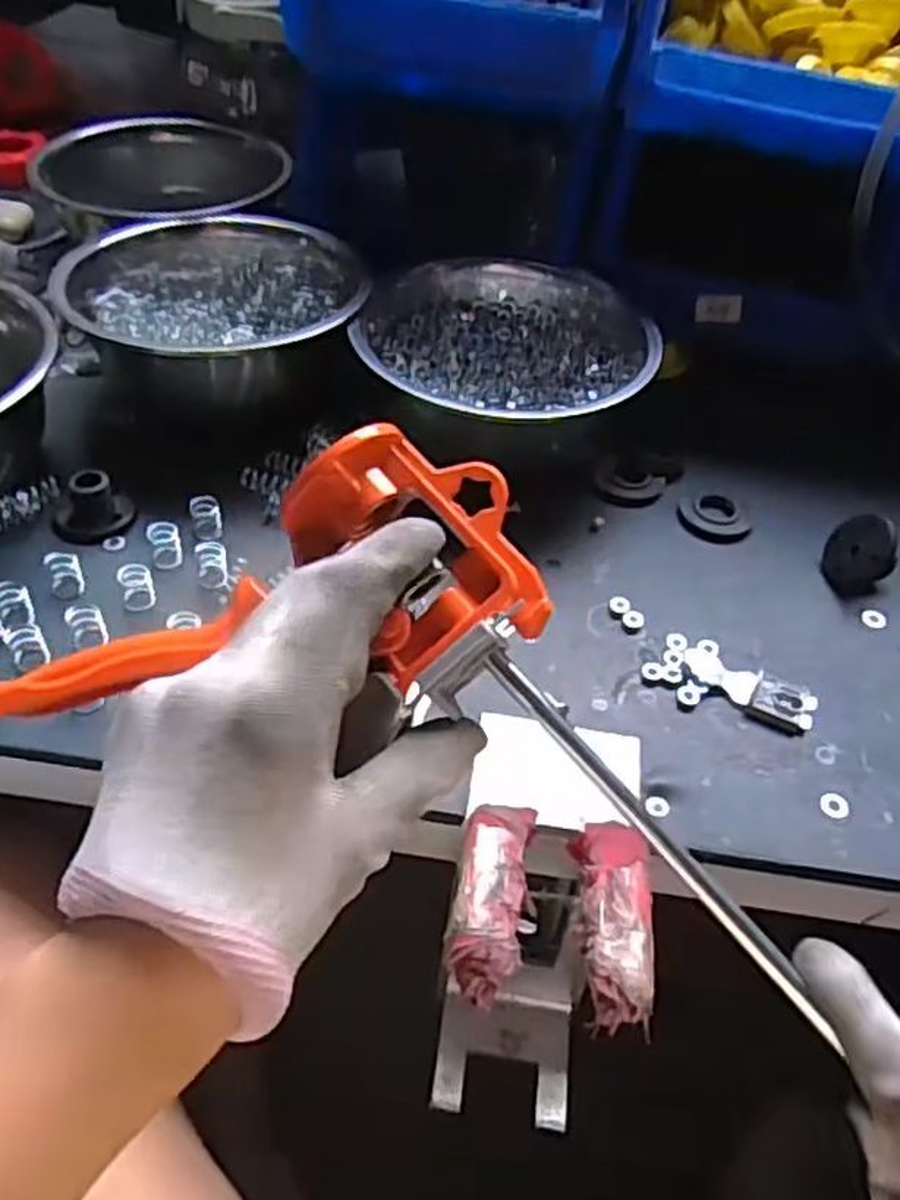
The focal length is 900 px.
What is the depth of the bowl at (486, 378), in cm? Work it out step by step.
Endpoints: (353, 349), (664, 349)
Actual size ≈ 19.3 cm
Size in the image = 664 - 353 = 311 px
Distance = focal length * actual size / size in the image = 900 * 19.3 / 311 = 55.9 cm
